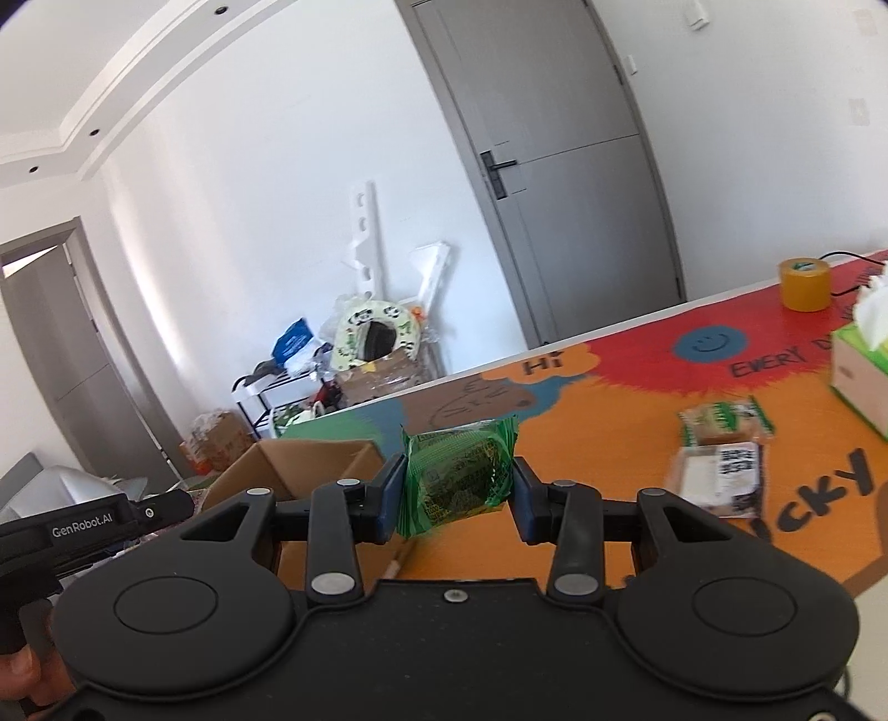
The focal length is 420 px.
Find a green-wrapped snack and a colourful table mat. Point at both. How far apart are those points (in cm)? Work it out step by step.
Green-wrapped snack: pixel (457, 477), depth ≈ 12.1 cm
Colourful table mat: pixel (609, 461), depth ≈ 32.7 cm
Gap across the image ≈ 13.7 cm
Depth gap = 32.7 − 12.1 = 20.6 cm
Distance = √(gap across the image² + depth gap²) = √(13.7² + 20.6²) = 24.7 cm
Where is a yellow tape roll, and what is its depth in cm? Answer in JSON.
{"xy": [805, 282], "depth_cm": 36.7}
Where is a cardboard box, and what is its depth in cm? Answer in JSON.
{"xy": [289, 463], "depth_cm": 35.5}
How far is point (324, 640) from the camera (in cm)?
4.4
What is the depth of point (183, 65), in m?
1.439
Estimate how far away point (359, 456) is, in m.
0.276
